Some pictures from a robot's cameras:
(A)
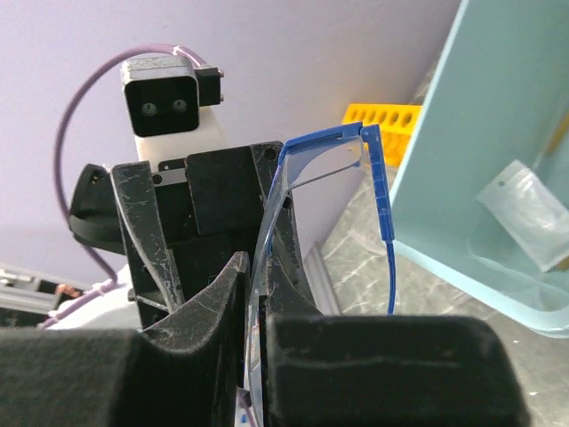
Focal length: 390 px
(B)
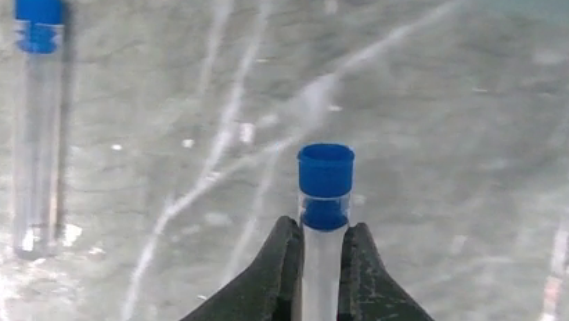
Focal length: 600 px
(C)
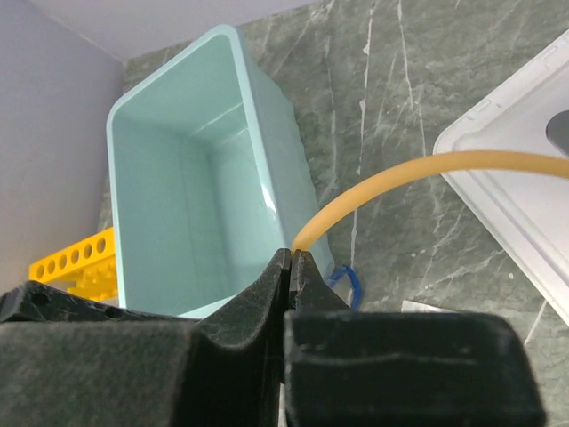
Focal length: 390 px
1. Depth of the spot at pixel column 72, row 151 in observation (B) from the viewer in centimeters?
20.3 cm
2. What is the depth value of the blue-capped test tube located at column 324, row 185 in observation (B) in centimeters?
13.5 cm
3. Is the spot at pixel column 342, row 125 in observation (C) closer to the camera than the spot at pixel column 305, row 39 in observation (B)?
Nope
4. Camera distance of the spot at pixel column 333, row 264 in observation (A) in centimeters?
75.6 cm
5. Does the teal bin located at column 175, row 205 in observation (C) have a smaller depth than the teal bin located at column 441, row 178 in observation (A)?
Nope
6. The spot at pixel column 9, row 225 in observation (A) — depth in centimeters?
70.0 cm
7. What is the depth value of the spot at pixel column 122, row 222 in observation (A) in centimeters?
20.8 cm
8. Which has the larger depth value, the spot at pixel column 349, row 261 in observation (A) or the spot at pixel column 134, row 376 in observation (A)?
The spot at pixel column 349, row 261 in observation (A)
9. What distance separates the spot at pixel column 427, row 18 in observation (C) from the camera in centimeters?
43.4 cm
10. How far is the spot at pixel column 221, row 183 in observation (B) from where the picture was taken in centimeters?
21.3 cm
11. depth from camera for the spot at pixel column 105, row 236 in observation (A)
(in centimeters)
29.4 cm
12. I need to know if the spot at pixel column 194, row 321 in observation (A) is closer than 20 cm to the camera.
Yep
